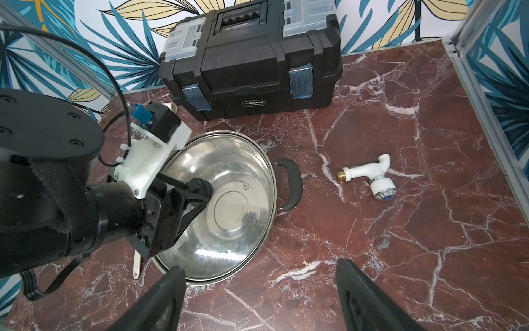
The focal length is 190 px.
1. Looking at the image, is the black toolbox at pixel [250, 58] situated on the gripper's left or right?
Hmm, left.
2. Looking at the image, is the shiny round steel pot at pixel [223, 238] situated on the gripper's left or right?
Hmm, left.
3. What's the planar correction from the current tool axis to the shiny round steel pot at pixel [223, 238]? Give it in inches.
Go 3.3 in left and 9.4 in down.
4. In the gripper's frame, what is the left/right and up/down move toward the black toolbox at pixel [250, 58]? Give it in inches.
Move 0.8 in left and 3.8 in up.
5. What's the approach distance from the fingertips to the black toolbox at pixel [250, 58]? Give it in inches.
About 14.0 in along the axis.
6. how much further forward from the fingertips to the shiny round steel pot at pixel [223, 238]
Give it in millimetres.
Looks like 239 mm.
